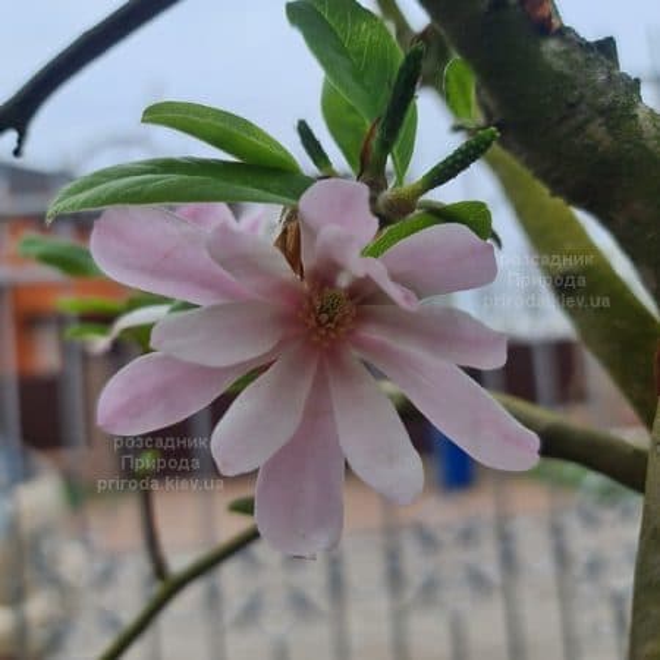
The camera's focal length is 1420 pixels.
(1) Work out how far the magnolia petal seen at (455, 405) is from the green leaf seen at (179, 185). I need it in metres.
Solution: 0.073 m
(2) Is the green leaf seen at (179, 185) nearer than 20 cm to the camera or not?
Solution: No
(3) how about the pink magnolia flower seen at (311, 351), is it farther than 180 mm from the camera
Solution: Yes
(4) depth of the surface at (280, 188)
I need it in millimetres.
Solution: 304 mm
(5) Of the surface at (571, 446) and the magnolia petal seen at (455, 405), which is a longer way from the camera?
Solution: The surface at (571, 446)
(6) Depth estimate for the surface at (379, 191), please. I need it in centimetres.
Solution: 31.3 cm
